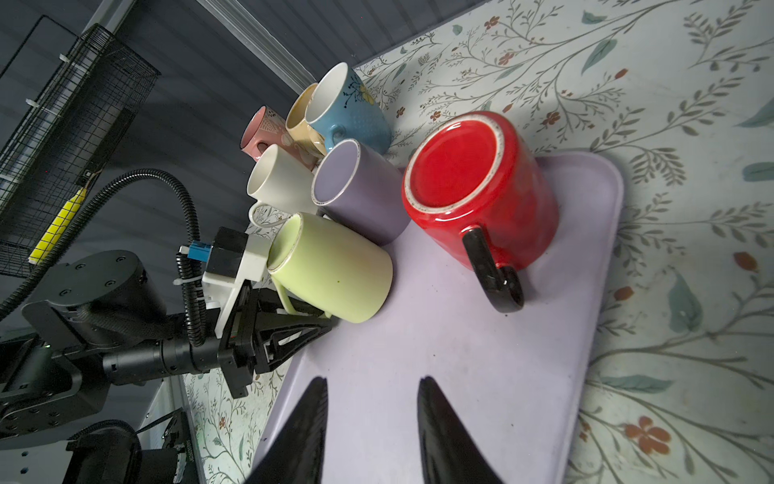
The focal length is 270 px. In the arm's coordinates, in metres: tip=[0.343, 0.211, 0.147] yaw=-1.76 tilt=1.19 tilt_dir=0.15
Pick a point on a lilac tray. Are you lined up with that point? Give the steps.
Lilac tray: pixel (506, 364)
Spot straight below the gripper: (499, 410)
Error right in the image: about 0.012 m
Error up in the image: about 0.026 m
Image right, in the arm's axes = (cos(yaw), sin(yaw)) = (cos(-1.76), sin(-1.76)) = (-0.188, -0.982)
Image up, in the arm's axes = (-sin(yaw), cos(yaw)) = (0.982, -0.188)
Move = error right * image right + error up * image up = 0.012 * (-0.188, -0.982) + 0.026 * (0.982, -0.188) = (0.023, -0.017) m
Target = tip + move = (0.343, 0.211) + (0.023, -0.017) = (0.366, 0.194) m
Distance to move = sqrt(0.023^2 + (-0.017)^2) = 0.029 m
Lined up (within 0.02 m)? 0.029 >= 0.02, so no
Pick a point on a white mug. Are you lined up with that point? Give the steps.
White mug: pixel (280, 178)
Spot straight below the gripper: (499, 410)
Error right in the image: about -0.204 m
Error up in the image: about 0.270 m
Image right, in the arm's axes = (cos(yaw), sin(yaw)) = (cos(-1.76), sin(-1.76)) = (-0.188, -0.982)
Image up, in the arm's axes = (-sin(yaw), cos(yaw)) = (0.982, -0.188)
Move = error right * image right + error up * image up = -0.204 * (-0.188, -0.982) + 0.270 * (0.982, -0.188) = (0.303, 0.150) m
Target = tip + move = (0.343, 0.211) + (0.303, 0.150) = (0.646, 0.361) m
Distance to move = sqrt(0.303^2 + 0.150^2) = 0.338 m
Lined up (within 0.02 m)? 0.338 >= 0.02, so no
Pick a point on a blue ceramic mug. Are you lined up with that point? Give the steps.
Blue ceramic mug: pixel (345, 113)
Spot straight below the gripper: (499, 410)
Error right in the image: about -0.075 m
Error up in the image: about 0.284 m
Image right, in the arm's axes = (cos(yaw), sin(yaw)) = (cos(-1.76), sin(-1.76)) = (-0.188, -0.982)
Image up, in the arm's axes = (-sin(yaw), cos(yaw)) = (0.982, -0.188)
Move = error right * image right + error up * image up = -0.075 * (-0.188, -0.982) + 0.284 * (0.982, -0.188) = (0.293, 0.020) m
Target = tip + move = (0.343, 0.211) + (0.293, 0.020) = (0.636, 0.231) m
Distance to move = sqrt(0.293^2 + 0.020^2) = 0.294 m
Lined up (within 0.02 m)? 0.294 >= 0.02, so no
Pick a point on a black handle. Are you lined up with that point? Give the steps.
Black handle: pixel (501, 284)
Spot straight below the gripper: (499, 410)
Error right in the image: about 0.033 m
Error up in the image: about 0.057 m
Image right, in the arm's axes = (cos(yaw), sin(yaw)) = (cos(-1.76), sin(-1.76)) = (-0.188, -0.982)
Image up, in the arm's axes = (-sin(yaw), cos(yaw)) = (0.982, -0.188)
Move = error right * image right + error up * image up = 0.033 * (-0.188, -0.982) + 0.057 * (0.982, -0.188) = (0.050, -0.043) m
Target = tip + move = (0.343, 0.211) + (0.050, -0.043) = (0.393, 0.168) m
Distance to move = sqrt(0.050^2 + (-0.043)^2) = 0.066 m
Lined up (within 0.02 m)? 0.066 >= 0.02, so no
